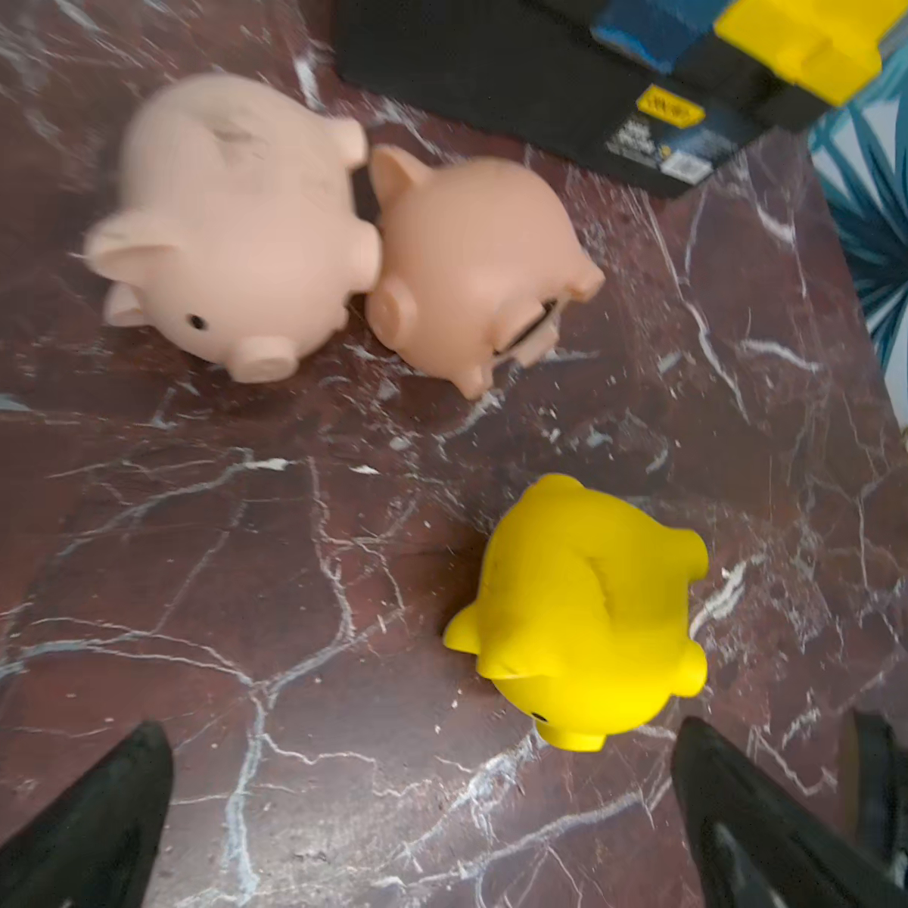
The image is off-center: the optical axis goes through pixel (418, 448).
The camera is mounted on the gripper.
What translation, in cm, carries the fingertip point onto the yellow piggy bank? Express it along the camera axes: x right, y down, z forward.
(6.8, 1.9, 12.6)

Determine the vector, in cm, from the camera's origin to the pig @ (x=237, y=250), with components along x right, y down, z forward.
(-6.8, -7.1, 19.1)

